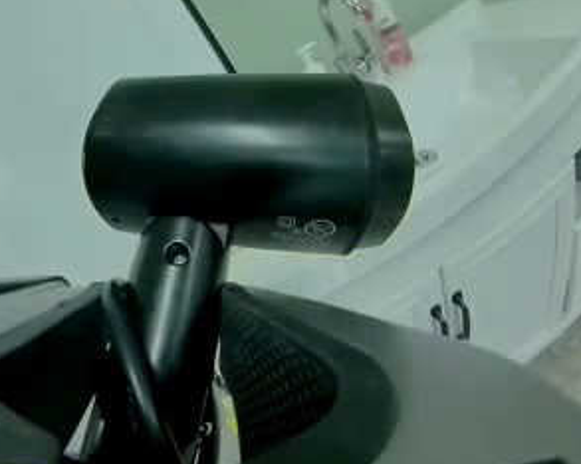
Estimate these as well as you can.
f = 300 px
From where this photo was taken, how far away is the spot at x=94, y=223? approx. 788 millimetres
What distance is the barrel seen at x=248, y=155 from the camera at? approx. 96 millimetres
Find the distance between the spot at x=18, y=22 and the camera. approx. 427 millimetres
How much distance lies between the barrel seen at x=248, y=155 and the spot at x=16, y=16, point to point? approx. 912 millimetres
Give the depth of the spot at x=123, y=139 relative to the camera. approx. 86 millimetres
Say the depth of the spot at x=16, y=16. approx. 416 millimetres
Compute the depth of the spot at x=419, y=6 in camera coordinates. approx. 823 millimetres
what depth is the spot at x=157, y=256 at approx. 98 millimetres
